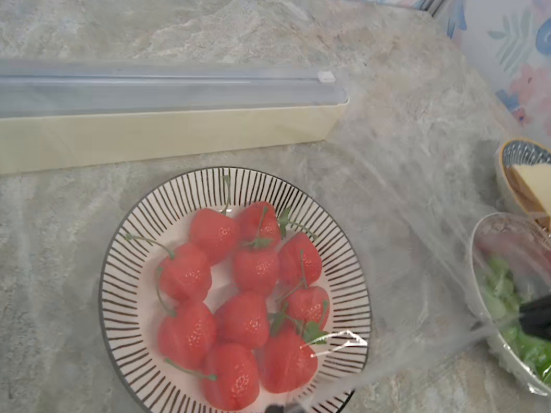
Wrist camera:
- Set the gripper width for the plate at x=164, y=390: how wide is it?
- Approximately 0.199 metres
